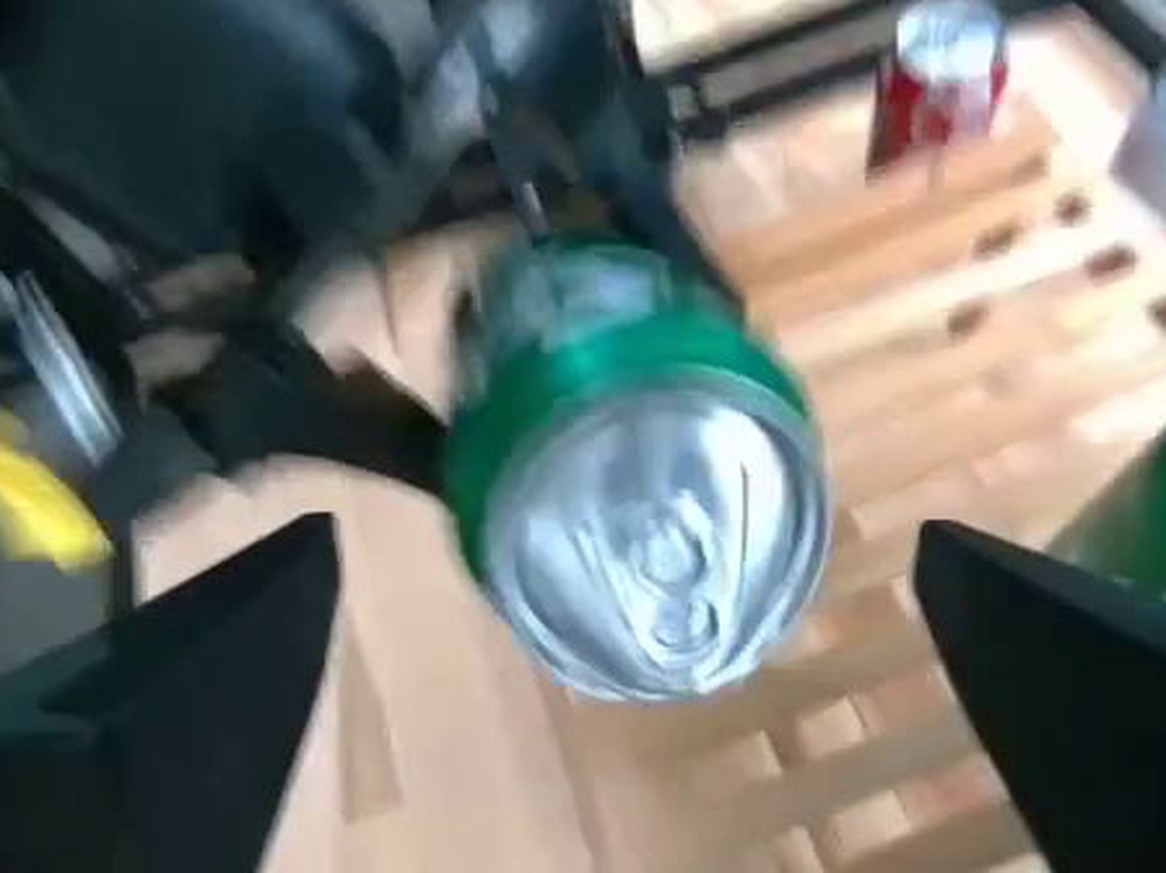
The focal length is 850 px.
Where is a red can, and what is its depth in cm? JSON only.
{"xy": [943, 71], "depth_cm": 43.3}
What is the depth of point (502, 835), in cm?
40.3
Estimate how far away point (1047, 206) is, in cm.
32.7
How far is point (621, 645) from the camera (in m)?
0.120
